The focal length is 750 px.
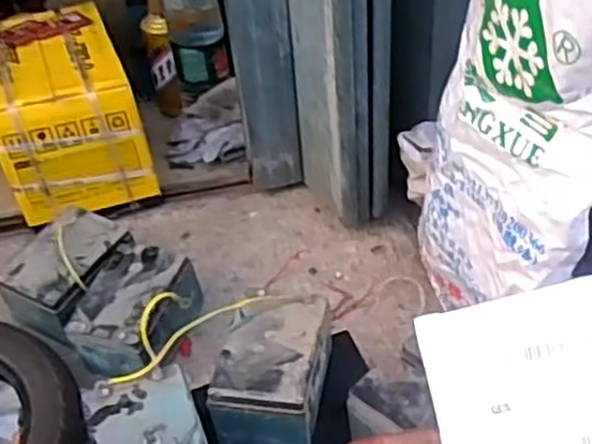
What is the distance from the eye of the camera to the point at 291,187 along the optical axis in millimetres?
1239

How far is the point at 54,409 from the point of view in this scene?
0.91 meters

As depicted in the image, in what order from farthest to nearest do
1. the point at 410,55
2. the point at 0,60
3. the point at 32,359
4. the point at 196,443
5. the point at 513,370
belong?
1. the point at 0,60
2. the point at 410,55
3. the point at 32,359
4. the point at 196,443
5. the point at 513,370

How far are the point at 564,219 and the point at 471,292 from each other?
235 mm

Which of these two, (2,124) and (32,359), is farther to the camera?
(2,124)

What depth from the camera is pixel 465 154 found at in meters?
0.76

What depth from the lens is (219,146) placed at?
129.4 centimetres

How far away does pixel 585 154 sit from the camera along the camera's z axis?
644mm

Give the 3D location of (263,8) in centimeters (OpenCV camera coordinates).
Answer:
(-3.8, -28.3, 106.5)

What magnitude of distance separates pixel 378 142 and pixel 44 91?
0.46 meters

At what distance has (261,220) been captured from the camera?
1195mm

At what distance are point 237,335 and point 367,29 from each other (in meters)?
0.43

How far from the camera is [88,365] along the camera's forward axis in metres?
1.00

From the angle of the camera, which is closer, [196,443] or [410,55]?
[196,443]

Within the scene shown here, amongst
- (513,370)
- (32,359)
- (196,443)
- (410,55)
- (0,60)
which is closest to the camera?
(513,370)

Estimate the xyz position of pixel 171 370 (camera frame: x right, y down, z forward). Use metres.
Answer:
(-0.124, 0.152, 0.778)

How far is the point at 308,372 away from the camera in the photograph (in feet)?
2.50

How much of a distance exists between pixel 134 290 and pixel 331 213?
0.34 metres

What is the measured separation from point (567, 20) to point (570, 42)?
1.6cm

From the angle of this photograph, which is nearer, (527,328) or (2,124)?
(527,328)

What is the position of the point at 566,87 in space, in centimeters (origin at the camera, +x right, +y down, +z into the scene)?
(21.2, -10.6, 57.9)

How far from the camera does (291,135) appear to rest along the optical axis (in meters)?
1.18

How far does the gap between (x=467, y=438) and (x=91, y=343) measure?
2.168 ft
